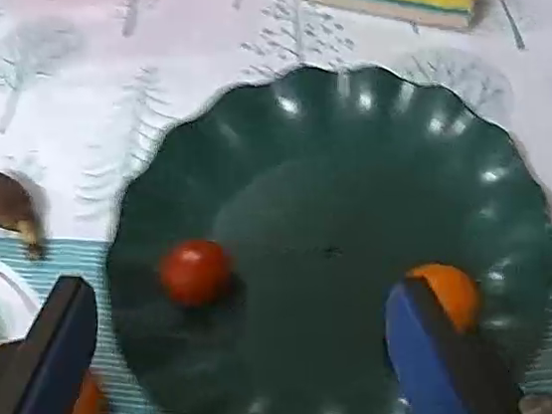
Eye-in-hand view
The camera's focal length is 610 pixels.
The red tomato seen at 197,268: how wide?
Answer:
0.036 m
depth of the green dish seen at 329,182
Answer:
0.348 m
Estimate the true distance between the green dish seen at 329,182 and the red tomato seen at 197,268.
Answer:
0.095 m
